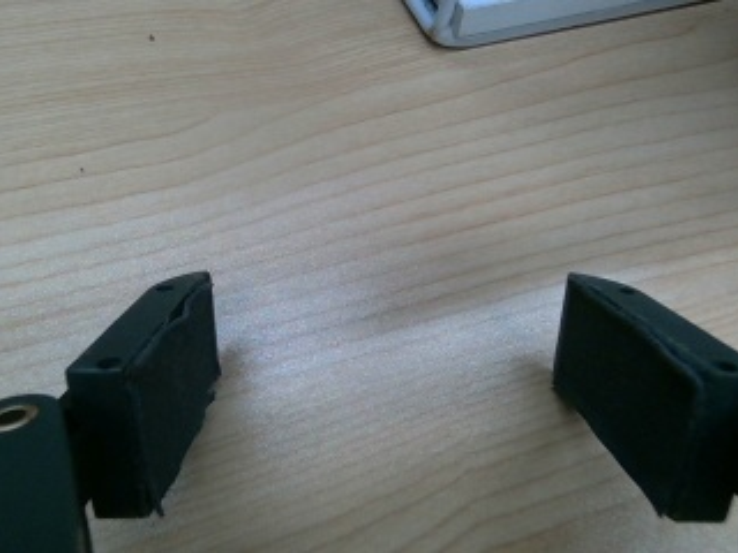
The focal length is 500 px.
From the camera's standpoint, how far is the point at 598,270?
0.121m

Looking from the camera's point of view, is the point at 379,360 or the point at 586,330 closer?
the point at 586,330

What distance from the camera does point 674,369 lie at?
6.9cm

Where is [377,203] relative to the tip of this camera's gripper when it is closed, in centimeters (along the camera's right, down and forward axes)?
(0.0, -2.6, 1.3)

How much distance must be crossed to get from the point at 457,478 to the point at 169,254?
0.263 ft

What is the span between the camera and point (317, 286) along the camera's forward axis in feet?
0.376

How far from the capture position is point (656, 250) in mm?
125

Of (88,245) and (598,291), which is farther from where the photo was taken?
(88,245)

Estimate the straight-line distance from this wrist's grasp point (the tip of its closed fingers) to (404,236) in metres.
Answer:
0.021

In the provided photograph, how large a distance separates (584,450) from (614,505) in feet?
0.034

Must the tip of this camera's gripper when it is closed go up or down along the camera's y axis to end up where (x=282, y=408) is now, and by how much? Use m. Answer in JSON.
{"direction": "down", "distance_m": 0.019}

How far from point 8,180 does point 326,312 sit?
9.2cm

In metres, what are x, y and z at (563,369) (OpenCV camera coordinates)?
(0.038, 0.018, 0.100)

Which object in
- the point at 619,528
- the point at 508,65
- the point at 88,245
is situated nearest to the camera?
the point at 619,528

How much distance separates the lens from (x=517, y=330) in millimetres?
112

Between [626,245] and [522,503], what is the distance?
67mm

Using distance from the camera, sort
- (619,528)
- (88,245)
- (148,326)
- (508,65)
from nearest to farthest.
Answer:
1. (148,326)
2. (619,528)
3. (88,245)
4. (508,65)

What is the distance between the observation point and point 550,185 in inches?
5.24

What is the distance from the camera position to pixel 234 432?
9.8 cm

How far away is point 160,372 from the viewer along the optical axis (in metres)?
0.067

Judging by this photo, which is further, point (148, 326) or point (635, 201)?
point (635, 201)

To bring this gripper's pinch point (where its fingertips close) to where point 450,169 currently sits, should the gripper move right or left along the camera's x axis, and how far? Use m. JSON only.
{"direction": "right", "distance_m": 0.019}

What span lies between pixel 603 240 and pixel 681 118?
0.053 m

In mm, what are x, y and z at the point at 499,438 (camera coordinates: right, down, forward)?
(26, 32, 101)

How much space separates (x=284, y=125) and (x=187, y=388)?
8.7cm

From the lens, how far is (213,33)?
0.156 m

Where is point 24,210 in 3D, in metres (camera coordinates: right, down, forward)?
(-0.087, -0.017, 0.120)
